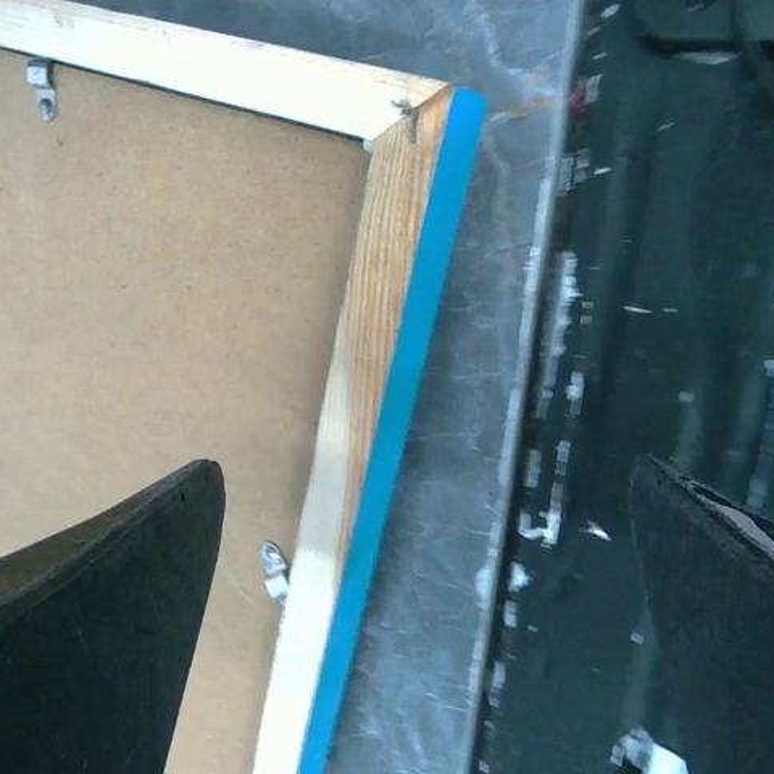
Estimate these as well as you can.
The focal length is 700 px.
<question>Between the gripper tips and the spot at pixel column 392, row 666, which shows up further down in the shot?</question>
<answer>the spot at pixel column 392, row 666</answer>
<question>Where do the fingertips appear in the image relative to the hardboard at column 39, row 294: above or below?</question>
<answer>below</answer>
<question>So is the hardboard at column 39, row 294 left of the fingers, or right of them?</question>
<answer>left</answer>
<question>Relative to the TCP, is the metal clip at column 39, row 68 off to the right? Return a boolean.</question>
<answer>false</answer>
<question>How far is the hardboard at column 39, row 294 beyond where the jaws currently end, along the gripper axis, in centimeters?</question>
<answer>8.4 centimeters</answer>
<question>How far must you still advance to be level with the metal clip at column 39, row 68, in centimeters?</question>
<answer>11.9 centimeters</answer>
